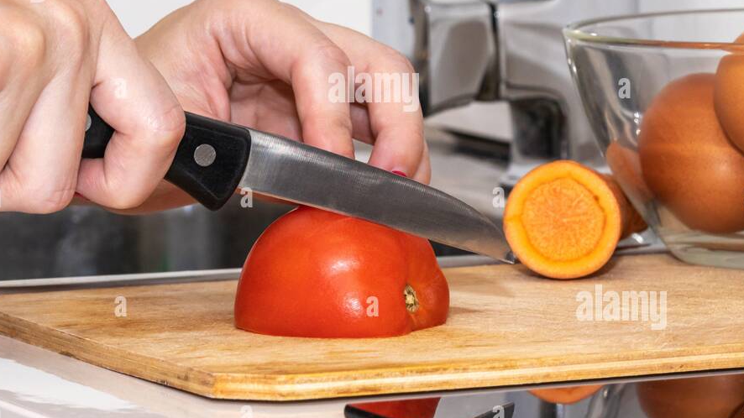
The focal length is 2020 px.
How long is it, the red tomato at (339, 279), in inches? 2.4in.
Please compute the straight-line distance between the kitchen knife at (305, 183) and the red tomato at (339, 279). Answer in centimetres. 3.5cm.
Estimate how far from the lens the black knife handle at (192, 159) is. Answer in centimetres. 60.2cm.
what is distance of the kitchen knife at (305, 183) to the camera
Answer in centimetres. 60.8cm.
